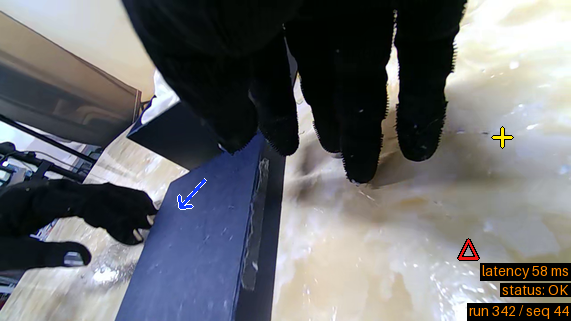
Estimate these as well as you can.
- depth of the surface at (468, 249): 91 millimeters
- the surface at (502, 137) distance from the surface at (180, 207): 211 millimeters
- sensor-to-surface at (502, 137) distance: 104 millimeters
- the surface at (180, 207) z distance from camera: 198 millimeters
